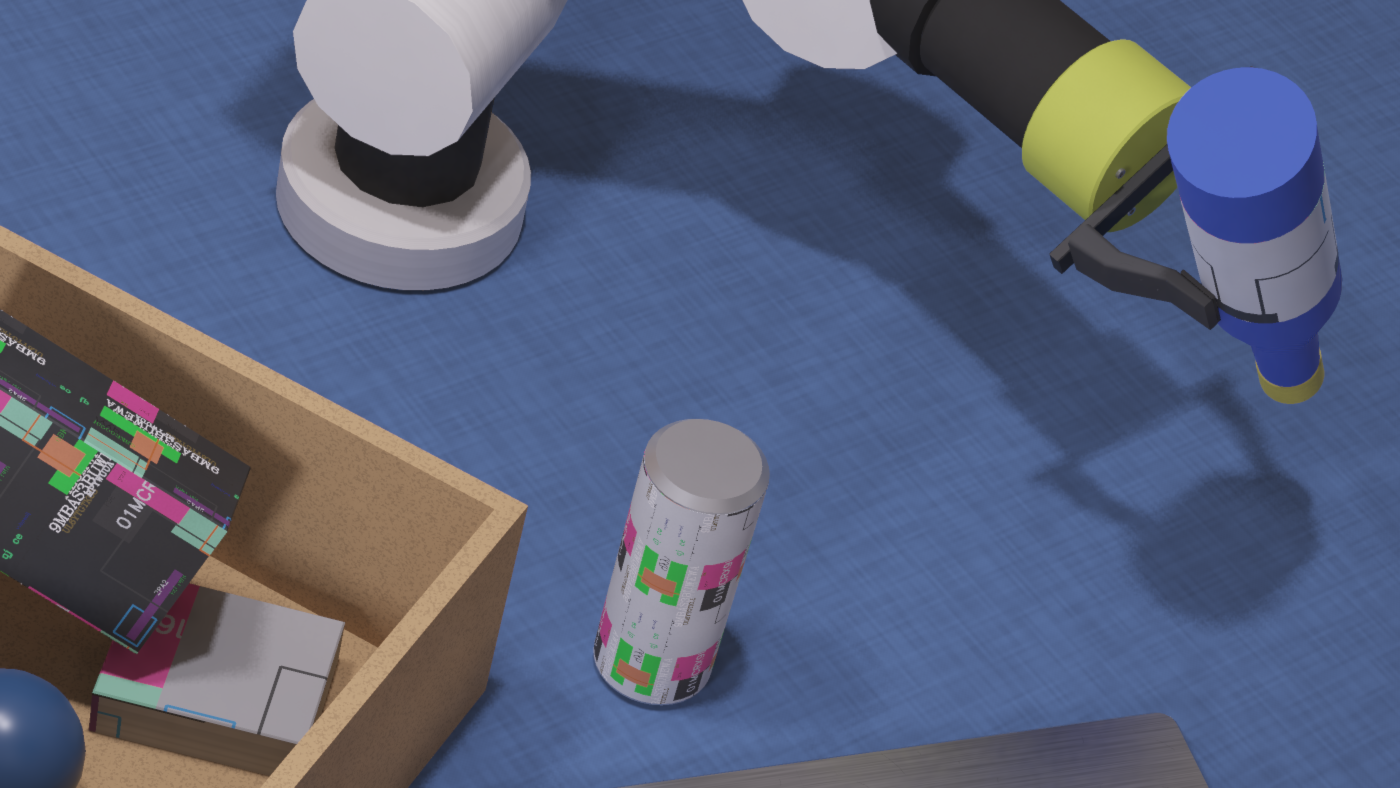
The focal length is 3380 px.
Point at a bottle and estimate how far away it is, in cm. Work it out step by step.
Position in the image: (1260, 219)
Endpoints: (1193, 250), (1332, 222)
Span in the image = √((1332 - 1193)² + (250 - 222)²) = 142 px
Actual span ≈ 5.8 cm
Distance from the camera = focal length × actual span / span in the image = 3380 × 5.8 / 142 = 138.1 cm
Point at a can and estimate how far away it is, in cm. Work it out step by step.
Position in the image: (680, 560)
Endpoints: (620, 544), (738, 579)
Span in the image = √((738 - 620)² + (579 - 544)²) = 123 px
Actual span ≈ 5.2 cm
Distance from the camera = focal length × actual span / span in the image = 3380 × 5.2 / 123 = 142.9 cm
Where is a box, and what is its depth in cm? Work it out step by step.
Position in the image: (221, 680)
Endpoints: (195, 756), (235, 595)
Span in the image = √((235 - 195)² + (756 - 595)²) = 166 px
Actual span ≈ 7.4 cm
Distance from the camera = focal length × actual span / span in the image = 3380 × 7.4 / 166 = 150.7 cm
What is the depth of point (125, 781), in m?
1.39
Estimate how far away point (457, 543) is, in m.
1.40
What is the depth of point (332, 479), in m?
1.42
